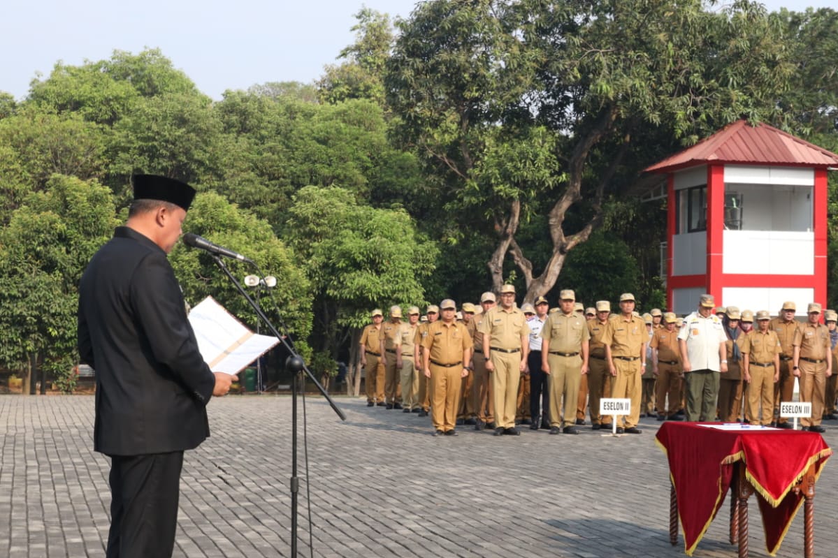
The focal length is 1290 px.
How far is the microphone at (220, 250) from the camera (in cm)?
568.4
